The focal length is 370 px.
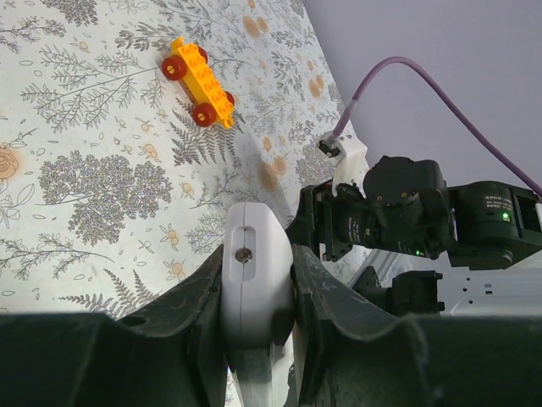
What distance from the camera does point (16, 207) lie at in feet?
0.935

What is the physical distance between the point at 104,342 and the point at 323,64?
0.827 m

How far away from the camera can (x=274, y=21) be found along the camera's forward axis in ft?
2.223

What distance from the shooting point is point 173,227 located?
39.4cm

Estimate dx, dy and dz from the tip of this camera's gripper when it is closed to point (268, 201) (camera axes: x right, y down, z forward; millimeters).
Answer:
(-1, -23, 381)

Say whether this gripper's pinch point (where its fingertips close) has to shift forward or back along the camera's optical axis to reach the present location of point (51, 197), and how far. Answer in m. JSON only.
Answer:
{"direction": "forward", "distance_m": 0.158}

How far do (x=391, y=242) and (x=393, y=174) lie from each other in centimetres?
8.8

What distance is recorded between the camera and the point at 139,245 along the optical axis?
0.357m

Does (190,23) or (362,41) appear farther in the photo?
(362,41)

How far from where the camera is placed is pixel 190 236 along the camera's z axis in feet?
1.337

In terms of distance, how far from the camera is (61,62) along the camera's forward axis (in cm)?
34.3

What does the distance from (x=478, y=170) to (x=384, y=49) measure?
320mm

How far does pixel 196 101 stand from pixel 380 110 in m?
0.492

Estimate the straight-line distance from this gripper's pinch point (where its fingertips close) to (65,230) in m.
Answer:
0.236

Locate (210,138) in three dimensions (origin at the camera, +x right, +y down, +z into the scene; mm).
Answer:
(-78, -83, 470)

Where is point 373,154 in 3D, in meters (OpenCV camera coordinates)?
(0.241, -0.114, 0.853)

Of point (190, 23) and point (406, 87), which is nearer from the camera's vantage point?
point (190, 23)

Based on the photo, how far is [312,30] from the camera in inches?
31.24

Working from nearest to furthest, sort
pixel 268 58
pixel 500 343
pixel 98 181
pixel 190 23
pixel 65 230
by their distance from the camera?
pixel 500 343, pixel 65 230, pixel 98 181, pixel 190 23, pixel 268 58

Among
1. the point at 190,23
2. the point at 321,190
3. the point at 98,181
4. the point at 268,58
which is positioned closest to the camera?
the point at 98,181

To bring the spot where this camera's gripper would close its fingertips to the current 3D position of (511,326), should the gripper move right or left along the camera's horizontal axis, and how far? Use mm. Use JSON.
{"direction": "right", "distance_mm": 25}

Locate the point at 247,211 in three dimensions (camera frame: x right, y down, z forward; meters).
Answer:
(-0.007, 0.003, 0.116)

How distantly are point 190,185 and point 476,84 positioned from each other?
601 mm

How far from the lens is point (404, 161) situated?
346mm

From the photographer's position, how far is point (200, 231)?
1.381 feet

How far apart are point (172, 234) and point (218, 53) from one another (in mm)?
285

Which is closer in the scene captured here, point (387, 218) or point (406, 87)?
point (387, 218)
